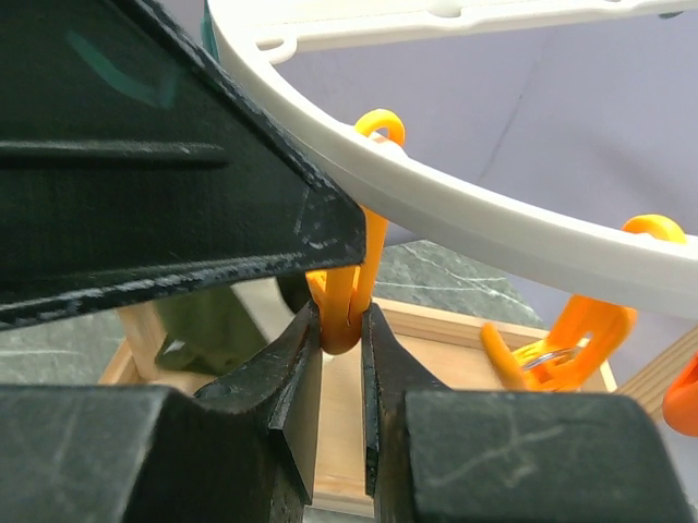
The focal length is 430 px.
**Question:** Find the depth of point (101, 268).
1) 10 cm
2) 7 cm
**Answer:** 2

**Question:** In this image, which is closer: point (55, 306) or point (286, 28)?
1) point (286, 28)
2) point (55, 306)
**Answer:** 2

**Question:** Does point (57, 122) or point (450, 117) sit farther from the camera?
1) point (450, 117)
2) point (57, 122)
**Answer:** 1

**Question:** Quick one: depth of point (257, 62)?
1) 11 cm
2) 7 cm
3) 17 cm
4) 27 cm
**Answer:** 1

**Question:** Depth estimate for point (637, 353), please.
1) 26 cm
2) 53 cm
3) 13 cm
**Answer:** 2

